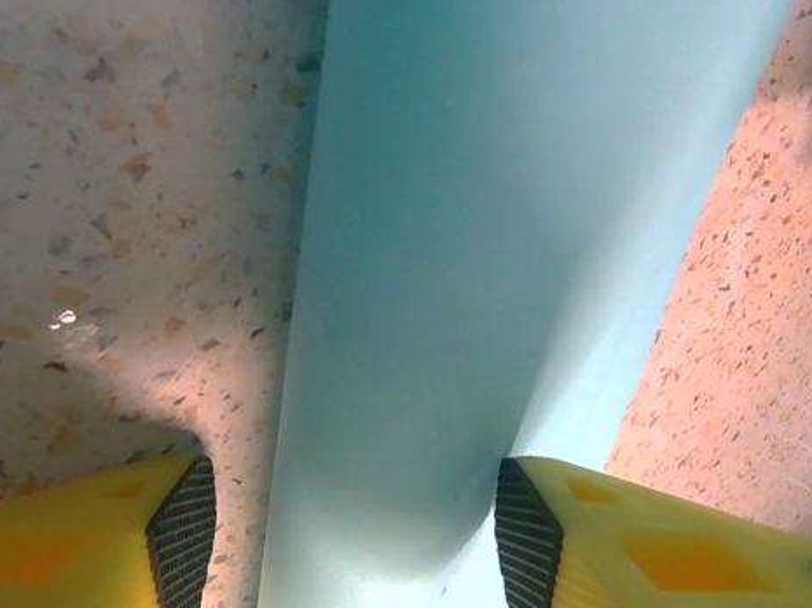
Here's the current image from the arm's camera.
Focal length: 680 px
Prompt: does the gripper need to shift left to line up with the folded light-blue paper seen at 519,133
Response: no

